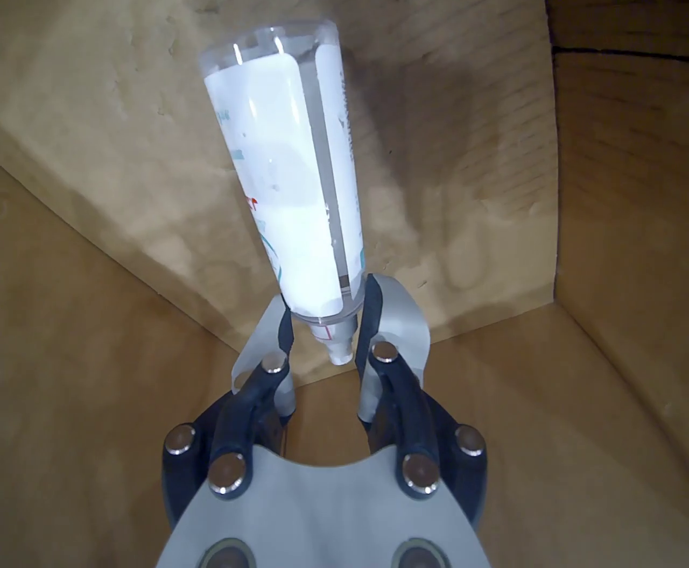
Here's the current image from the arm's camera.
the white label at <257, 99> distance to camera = 5.8 centimetres.
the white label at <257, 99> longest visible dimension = 7.5 centimetres.
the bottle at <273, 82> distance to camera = 5.6 centimetres.
